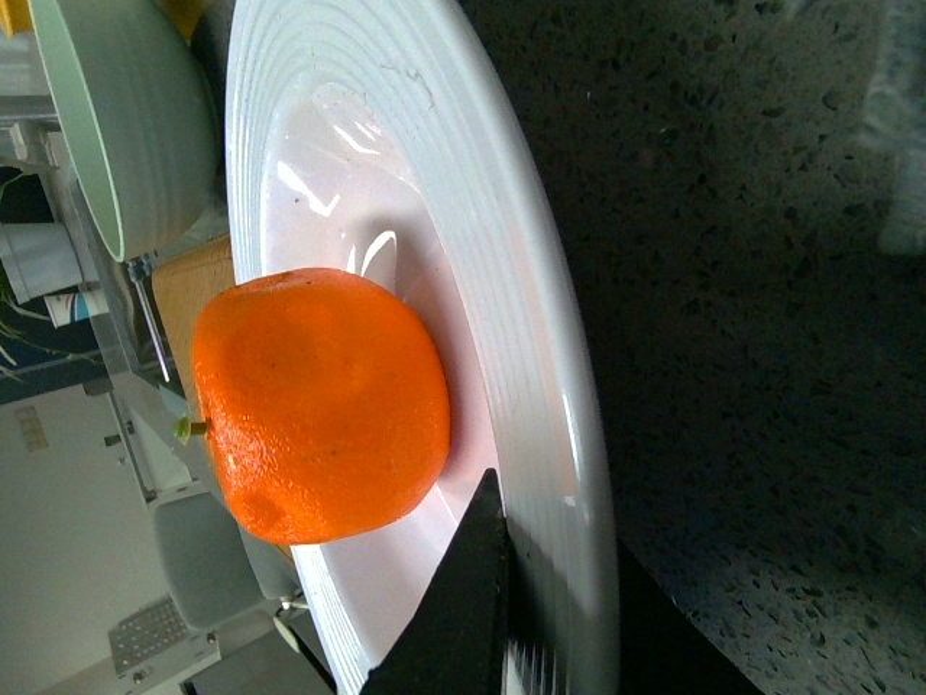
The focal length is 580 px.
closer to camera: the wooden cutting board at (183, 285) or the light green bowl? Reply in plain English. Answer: The light green bowl is nearer.
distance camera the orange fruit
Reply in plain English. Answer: Looks like 13.0 cm.
